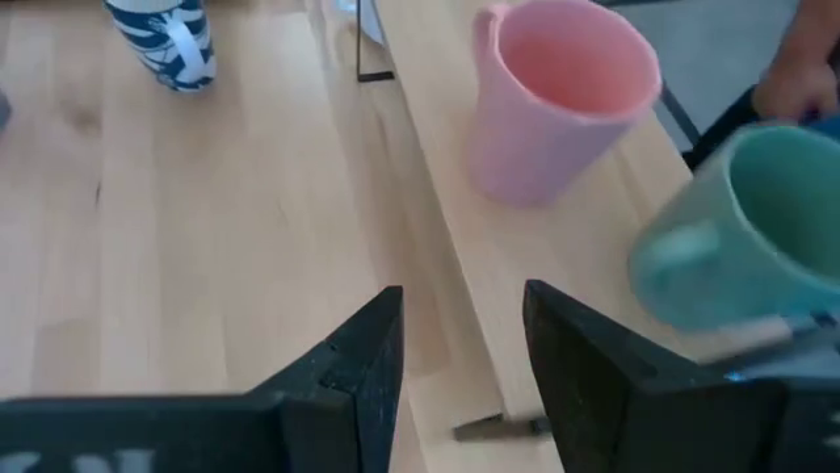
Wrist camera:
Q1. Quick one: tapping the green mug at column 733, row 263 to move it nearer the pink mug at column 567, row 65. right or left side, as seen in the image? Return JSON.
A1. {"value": "right"}

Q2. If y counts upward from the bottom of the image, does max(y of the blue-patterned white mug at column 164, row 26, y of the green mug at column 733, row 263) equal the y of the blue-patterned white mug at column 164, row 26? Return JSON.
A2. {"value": "yes"}

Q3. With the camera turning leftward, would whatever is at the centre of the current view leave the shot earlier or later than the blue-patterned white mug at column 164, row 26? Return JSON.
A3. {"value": "earlier"}

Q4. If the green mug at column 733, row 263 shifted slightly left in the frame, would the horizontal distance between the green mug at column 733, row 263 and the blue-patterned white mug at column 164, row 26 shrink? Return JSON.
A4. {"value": "yes"}

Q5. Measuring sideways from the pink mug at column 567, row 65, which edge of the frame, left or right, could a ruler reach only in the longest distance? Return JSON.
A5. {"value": "left"}

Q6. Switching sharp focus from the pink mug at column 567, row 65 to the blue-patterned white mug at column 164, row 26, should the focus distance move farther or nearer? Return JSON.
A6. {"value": "farther"}

